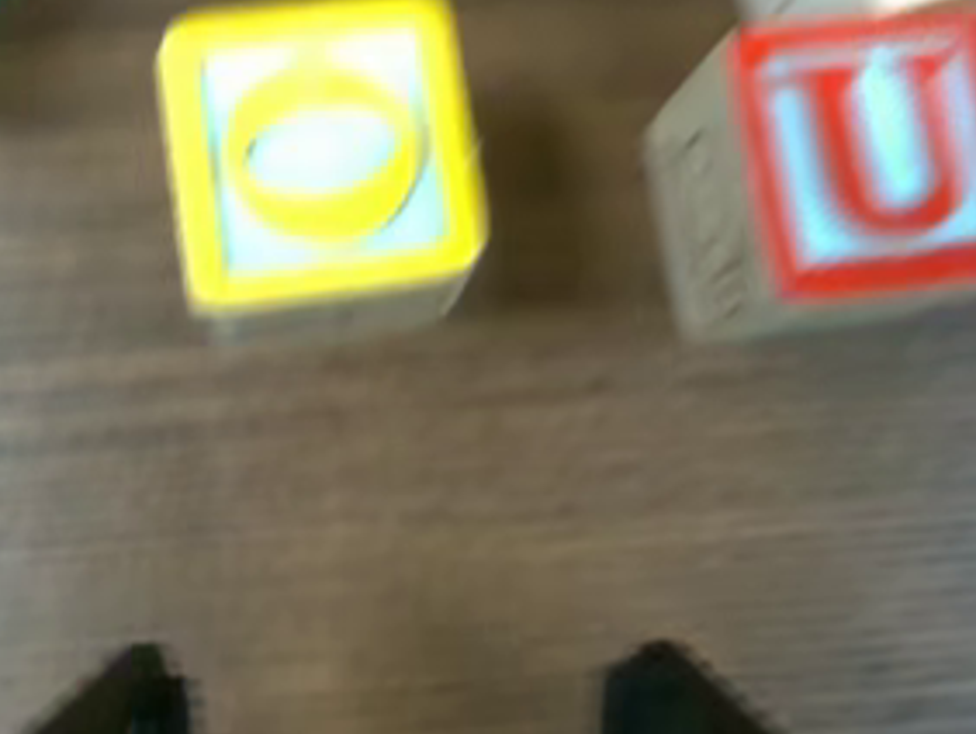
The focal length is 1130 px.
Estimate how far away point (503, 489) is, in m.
0.138
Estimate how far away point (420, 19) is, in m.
0.115
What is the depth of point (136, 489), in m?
0.136
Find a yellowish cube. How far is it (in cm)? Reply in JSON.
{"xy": [327, 185], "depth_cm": 11.2}
